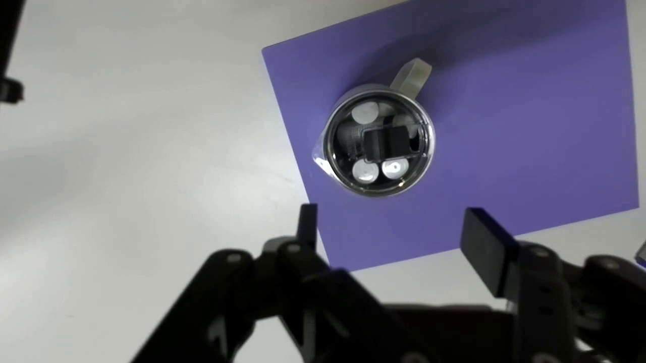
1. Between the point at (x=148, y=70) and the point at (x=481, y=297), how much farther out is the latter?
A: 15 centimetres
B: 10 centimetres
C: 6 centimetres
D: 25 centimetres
C
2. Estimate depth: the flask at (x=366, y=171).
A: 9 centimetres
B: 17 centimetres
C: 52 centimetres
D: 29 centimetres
D
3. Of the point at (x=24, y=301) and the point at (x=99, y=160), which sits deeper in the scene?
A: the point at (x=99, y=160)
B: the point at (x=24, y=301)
B
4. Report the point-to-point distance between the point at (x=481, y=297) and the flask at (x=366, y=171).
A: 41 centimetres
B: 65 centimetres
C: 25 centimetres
C
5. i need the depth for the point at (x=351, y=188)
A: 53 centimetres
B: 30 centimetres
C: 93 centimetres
B
